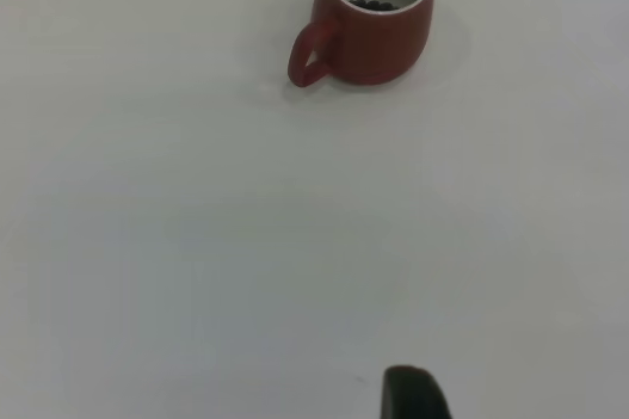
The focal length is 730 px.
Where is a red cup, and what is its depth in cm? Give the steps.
Position in the image: (369, 22)
Edges: (310, 21), (431, 21)
Apparent size = 431 - 310 = 121 px
Actual size: about 8.9 cm
Distance = focal length * actual size / apparent size = 730 * 8.9 / 121 = 53.7 cm
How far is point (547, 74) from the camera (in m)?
0.587
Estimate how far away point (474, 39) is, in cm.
60.0
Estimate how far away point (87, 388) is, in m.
0.510
